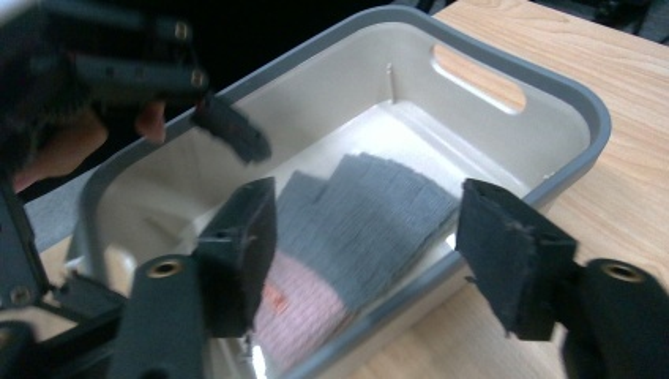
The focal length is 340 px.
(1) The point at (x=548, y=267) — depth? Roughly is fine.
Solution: roughly 7 cm
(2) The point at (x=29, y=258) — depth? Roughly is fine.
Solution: roughly 11 cm
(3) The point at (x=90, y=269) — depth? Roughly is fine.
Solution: roughly 18 cm
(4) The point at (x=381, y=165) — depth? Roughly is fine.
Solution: roughly 25 cm
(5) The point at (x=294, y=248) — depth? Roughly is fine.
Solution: roughly 22 cm
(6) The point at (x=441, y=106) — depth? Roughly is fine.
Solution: roughly 28 cm
